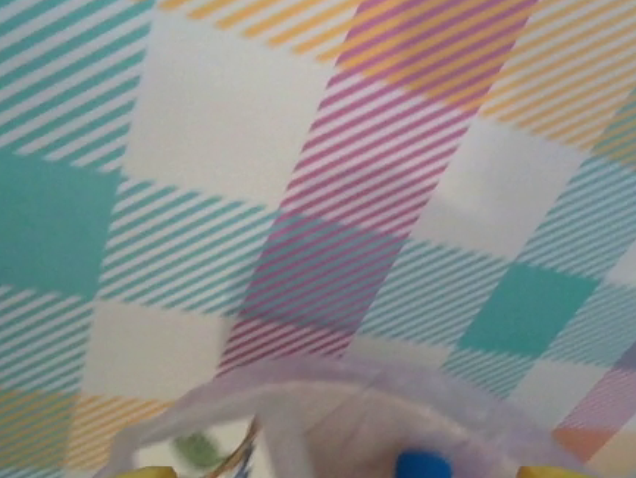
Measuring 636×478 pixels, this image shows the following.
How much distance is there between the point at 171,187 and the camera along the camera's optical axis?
315 mm

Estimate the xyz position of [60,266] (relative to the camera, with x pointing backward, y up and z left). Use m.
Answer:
(-0.331, -0.016, 0.145)

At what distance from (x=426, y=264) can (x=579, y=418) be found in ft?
0.966

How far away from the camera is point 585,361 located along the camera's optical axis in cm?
49.1

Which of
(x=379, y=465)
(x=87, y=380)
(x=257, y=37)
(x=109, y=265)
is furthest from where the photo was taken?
(x=87, y=380)

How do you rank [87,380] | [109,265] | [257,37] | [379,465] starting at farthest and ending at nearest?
[87,380]
[109,265]
[379,465]
[257,37]

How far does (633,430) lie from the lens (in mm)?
586

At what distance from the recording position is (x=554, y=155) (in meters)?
0.351

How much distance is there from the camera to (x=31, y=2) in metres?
0.252

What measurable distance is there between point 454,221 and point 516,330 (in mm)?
133

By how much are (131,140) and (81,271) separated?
0.090 meters

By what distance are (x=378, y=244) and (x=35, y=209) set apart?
0.641ft

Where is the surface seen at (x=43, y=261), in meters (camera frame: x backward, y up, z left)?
(-0.327, -0.013, 0.153)

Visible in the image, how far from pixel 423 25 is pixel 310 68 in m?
0.060

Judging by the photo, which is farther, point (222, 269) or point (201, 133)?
point (222, 269)

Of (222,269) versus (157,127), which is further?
(222,269)

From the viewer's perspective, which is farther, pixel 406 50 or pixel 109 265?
pixel 109 265

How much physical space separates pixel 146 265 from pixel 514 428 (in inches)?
8.94

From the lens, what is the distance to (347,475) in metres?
0.319

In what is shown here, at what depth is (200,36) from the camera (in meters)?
0.273

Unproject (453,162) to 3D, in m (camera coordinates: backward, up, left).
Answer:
(-0.341, 0.045, -0.080)

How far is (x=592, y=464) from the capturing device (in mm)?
613

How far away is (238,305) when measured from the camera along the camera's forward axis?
37.4 centimetres
